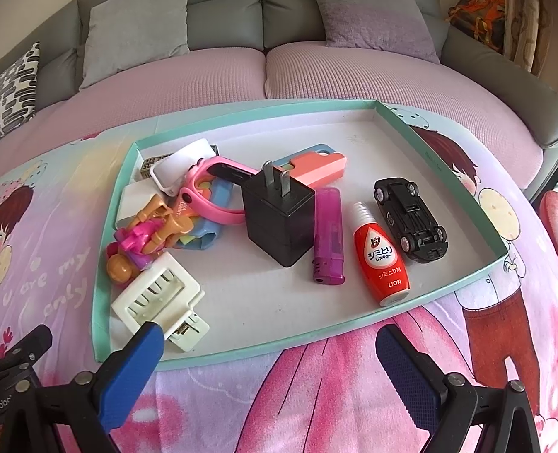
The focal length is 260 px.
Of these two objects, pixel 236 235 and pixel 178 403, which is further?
pixel 236 235

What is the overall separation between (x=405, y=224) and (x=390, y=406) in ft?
0.382

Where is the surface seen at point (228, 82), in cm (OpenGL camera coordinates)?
(-9.3, 28.2, -43.1)

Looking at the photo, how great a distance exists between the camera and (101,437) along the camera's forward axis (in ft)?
0.112

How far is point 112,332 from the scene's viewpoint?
13.0 centimetres

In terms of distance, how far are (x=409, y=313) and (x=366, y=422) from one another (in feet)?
0.247

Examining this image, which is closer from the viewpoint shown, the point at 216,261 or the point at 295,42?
the point at 216,261

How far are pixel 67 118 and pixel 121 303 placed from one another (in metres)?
0.624

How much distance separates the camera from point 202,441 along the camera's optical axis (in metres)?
0.101

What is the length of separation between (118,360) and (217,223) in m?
0.118

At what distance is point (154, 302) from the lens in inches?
5.12

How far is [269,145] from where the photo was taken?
0.840ft

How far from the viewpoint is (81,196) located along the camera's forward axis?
0.232 metres

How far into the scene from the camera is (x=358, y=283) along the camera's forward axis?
0.159 m

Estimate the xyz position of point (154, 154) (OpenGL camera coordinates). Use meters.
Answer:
(-0.137, 0.083, -0.252)

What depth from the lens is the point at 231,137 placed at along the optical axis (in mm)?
267

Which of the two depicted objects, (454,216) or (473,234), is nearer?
(473,234)
